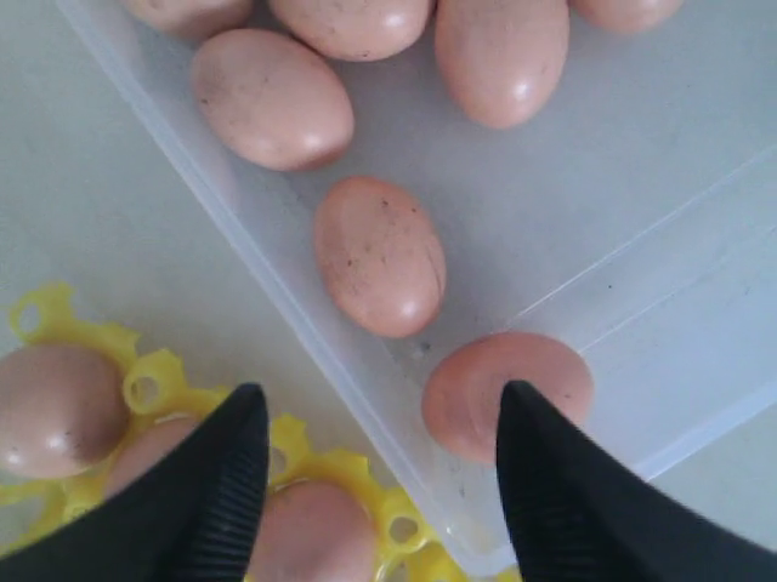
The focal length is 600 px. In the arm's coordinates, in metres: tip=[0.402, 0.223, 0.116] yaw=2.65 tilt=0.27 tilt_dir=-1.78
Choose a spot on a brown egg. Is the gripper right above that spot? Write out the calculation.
Brown egg: pixel (463, 397)
Going straight down, the gripper lands at: (399, 337)
Offset right in the image ≈ 0.021 m
Offset up in the image ≈ -0.018 m
Image right, in the arm's axes = (cos(yaw), sin(yaw)) = (cos(2.65), sin(2.65)) = (-0.882, 0.472)
Image up, in the arm's axes = (-sin(yaw), cos(yaw)) = (-0.472, -0.882)
Move = offset right · image right + offset up · image up = 0.021 · (-0.882, 0.472) + (-0.018) · (-0.472, -0.882) = (-0.010, 0.026) m
New position = tip + move = (0.402, 0.223) + (-0.010, 0.026) = (0.392, 0.249) m
Distance to move = √((-0.010)² + 0.026²) = 0.028 m
Lined up (within 0.02 m)? 0.028 ≥ 0.02, so no
